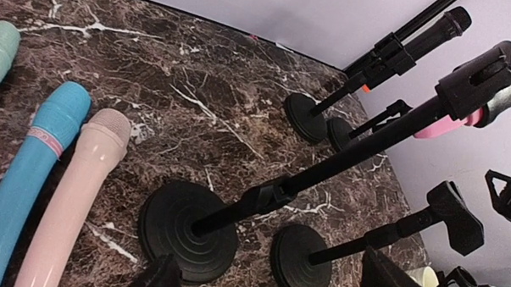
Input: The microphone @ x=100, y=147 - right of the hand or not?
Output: No
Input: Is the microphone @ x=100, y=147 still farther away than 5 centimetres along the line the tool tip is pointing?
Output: Yes
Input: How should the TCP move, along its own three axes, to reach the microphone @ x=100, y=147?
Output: 14.4 centimetres to the left, 2.9 centimetres down, 12.9 centimetres forward
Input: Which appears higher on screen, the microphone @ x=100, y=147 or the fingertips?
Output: The microphone @ x=100, y=147
